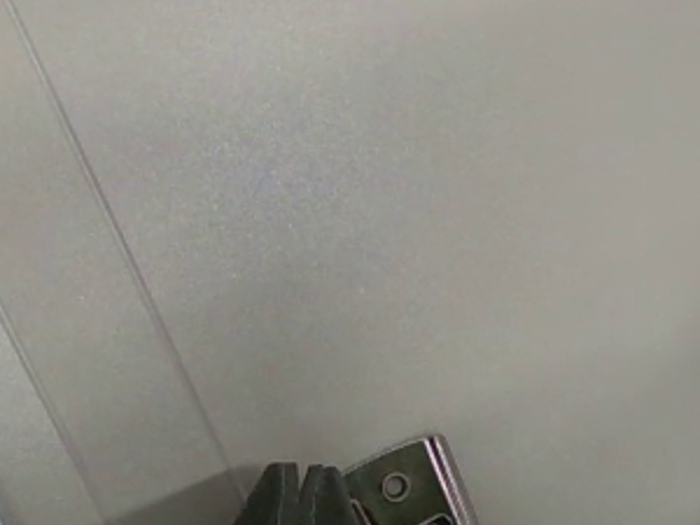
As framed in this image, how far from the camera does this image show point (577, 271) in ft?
0.57

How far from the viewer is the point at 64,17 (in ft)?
0.46

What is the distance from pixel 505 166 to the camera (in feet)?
0.55

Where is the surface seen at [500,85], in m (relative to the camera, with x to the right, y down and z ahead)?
(0.027, -0.031, 0.169)

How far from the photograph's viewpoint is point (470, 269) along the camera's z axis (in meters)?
0.17

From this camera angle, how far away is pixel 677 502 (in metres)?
0.18

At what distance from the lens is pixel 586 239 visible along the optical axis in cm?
17.5

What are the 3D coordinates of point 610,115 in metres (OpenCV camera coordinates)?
(0.049, -0.028, 0.178)

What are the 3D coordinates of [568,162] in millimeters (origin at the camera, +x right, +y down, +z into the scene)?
(41, -18, 174)

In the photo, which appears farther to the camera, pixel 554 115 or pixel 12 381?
pixel 554 115

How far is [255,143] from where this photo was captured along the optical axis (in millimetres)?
150

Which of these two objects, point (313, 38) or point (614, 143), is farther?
point (614, 143)

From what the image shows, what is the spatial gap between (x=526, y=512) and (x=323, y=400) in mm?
46

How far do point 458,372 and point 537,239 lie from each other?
2.9 centimetres

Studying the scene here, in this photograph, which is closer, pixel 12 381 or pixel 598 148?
pixel 12 381

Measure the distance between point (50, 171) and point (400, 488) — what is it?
0.255 feet

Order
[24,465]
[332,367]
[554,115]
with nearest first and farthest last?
[24,465] < [332,367] < [554,115]

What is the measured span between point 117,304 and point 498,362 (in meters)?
0.07

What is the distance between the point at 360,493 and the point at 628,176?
81mm

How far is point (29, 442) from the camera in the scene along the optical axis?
0.13 metres

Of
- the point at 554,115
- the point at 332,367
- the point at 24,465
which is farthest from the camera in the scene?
the point at 554,115

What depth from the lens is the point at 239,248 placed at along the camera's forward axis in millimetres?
148

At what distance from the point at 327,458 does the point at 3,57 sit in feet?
0.26
